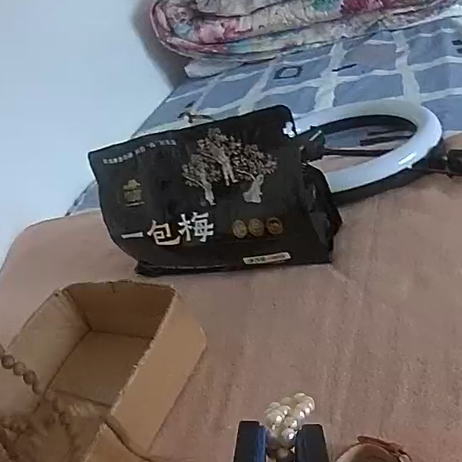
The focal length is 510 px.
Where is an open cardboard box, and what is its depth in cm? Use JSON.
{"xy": [135, 291], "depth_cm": 44.1}
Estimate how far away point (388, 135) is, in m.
0.62
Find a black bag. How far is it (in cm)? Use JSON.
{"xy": [213, 204], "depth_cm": 48.0}
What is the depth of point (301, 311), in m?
0.44
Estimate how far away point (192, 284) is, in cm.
52.1
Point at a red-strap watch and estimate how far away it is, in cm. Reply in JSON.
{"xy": [390, 456], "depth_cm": 29.4}
